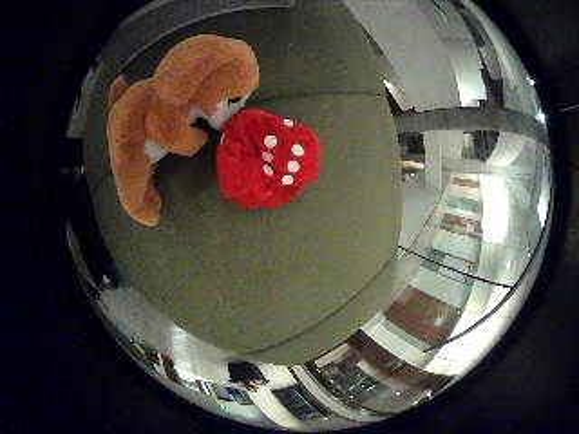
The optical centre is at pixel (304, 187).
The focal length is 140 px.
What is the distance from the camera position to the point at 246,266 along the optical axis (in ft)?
0.588

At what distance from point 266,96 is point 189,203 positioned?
17.5cm

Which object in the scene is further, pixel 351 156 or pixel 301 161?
pixel 351 156

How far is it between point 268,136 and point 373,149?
25.7 centimetres

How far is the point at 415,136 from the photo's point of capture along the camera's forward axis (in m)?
4.828

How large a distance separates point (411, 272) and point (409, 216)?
56.55 inches

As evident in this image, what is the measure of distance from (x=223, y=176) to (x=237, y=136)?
3.7 centimetres

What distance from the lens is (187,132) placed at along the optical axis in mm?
87

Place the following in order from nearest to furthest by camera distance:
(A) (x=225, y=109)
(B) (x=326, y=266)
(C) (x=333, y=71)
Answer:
(A) (x=225, y=109) → (C) (x=333, y=71) → (B) (x=326, y=266)

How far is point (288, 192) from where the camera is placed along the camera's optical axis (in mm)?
152

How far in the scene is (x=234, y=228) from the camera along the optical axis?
0.546 ft

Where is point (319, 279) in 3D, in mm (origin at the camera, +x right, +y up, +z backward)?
(28, -210, -257)

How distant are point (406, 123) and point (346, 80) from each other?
5.083m

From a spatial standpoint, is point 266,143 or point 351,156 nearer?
point 266,143

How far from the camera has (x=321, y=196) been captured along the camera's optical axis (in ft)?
0.752

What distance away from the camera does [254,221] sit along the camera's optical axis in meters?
0.179

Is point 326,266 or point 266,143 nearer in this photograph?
point 266,143

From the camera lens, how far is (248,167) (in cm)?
11.1

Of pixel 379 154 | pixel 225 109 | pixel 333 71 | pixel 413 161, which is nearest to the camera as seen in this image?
pixel 225 109

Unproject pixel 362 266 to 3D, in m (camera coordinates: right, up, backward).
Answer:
(0.163, -0.243, -0.338)

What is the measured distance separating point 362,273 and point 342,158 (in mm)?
357

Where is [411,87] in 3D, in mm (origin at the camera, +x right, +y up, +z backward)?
(3018, 2752, -2688)

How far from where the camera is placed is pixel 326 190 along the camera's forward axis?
23.3cm
